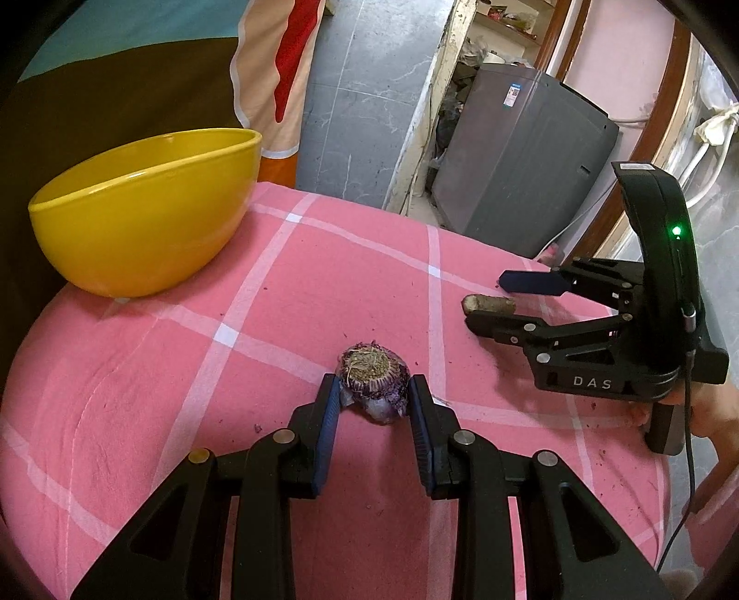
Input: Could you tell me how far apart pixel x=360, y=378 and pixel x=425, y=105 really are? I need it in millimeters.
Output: 550 millimeters.
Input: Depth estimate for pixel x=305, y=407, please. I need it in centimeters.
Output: 9.3 centimeters.
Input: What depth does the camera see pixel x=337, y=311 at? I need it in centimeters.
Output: 14.7 centimeters.
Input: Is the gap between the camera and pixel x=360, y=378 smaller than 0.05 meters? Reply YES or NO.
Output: NO.
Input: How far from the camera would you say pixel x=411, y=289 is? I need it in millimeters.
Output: 178 millimeters.
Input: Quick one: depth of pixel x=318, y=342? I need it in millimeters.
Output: 131 millimeters.
